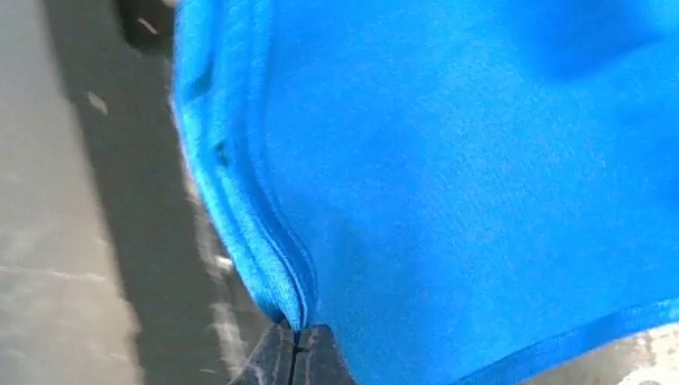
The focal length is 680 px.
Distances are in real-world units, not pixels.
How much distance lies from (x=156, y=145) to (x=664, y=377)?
0.828 feet

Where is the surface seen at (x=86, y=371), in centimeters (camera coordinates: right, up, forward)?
(-13.0, -9.2, 33.8)

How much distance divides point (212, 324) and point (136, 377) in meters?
0.051

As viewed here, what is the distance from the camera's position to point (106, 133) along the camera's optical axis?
343 mm

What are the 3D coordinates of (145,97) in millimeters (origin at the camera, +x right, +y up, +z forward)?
(-96, 46, 338)

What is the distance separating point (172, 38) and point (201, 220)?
0.294 feet

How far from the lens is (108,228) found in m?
0.339

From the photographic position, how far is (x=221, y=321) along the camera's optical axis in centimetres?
32.0

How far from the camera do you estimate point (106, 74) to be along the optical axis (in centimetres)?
34.5

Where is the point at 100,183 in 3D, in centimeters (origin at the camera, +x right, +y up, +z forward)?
(-12.1, 0.4, 34.2)

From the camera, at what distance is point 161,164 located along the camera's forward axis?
33.4 centimetres

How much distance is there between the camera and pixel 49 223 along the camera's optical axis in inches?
13.74

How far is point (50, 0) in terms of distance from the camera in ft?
1.169

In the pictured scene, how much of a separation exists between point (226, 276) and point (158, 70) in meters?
0.107

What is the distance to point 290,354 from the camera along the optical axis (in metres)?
0.119

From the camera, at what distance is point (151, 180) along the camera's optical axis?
33.4 centimetres
